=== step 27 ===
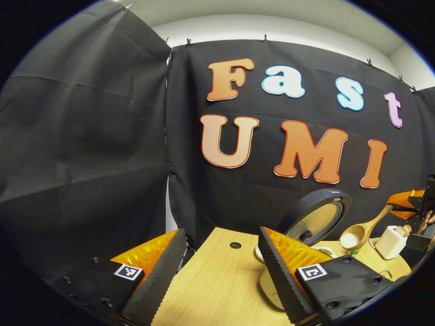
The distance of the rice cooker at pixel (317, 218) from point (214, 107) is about 80.9 centimetres.
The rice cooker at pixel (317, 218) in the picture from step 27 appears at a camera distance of 36.3 centimetres.
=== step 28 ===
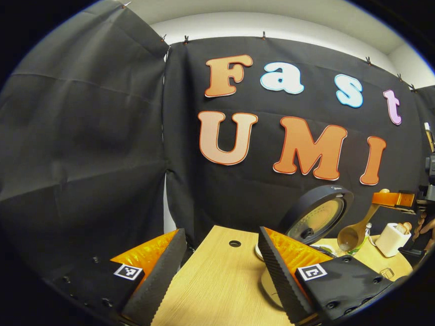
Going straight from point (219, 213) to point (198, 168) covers 34.8 centimetres.
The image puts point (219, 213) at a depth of 96.1 centimetres.
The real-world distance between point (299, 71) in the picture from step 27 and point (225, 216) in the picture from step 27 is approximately 110.9 centimetres.
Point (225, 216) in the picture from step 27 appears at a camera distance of 94.9 centimetres.
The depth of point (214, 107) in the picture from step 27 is 87.6 centimetres.
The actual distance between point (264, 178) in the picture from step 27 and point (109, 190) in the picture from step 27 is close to 76.8 centimetres.
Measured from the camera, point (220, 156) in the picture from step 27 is 89.7 centimetres away.
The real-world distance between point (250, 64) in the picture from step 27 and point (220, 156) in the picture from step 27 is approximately 67.6 centimetres.
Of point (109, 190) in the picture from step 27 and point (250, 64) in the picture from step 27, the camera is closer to point (109, 190) in the picture from step 27.
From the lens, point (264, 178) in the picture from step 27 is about 82.0 centimetres away.
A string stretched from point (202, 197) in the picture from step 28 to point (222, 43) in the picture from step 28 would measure 119.0 centimetres.
